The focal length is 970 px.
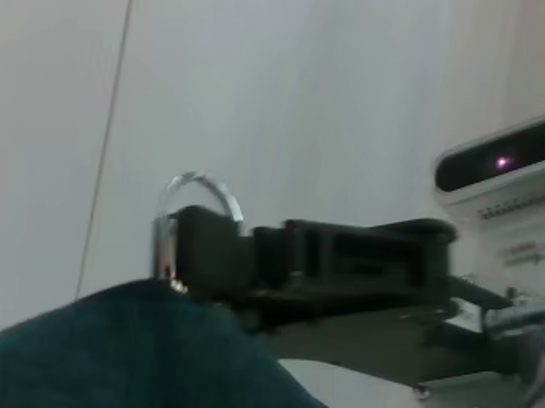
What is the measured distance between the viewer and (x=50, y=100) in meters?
0.625

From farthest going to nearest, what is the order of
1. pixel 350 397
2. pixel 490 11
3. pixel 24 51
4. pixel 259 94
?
1. pixel 490 11
2. pixel 350 397
3. pixel 259 94
4. pixel 24 51

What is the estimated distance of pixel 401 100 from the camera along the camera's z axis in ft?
3.975

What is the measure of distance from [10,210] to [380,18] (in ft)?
2.056

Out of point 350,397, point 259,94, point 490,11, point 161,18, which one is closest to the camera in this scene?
point 161,18

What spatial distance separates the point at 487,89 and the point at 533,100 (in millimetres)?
132

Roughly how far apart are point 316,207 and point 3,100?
0.485m

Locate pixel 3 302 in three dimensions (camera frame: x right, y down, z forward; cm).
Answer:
(-16.9, 6.2, 60.1)

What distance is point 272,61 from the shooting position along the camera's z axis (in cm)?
89.5

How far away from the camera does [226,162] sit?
0.839 m

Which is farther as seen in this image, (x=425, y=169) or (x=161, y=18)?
(x=425, y=169)

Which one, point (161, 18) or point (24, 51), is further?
point (161, 18)

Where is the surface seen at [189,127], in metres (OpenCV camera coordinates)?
(-0.066, -0.061, 0.780)

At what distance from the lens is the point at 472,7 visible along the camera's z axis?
1426mm

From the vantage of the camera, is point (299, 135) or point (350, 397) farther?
point (350, 397)

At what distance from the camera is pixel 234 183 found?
33.64 inches

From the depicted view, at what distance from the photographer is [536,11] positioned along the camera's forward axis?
166.8 cm

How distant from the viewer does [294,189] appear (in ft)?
3.171

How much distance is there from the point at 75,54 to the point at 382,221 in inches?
24.78

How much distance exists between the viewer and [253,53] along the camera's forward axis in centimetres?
85.9

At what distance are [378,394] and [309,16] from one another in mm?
540

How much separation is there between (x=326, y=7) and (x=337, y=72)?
2.87 inches

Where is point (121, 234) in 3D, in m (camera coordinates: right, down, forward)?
(-0.111, 0.022, 0.708)
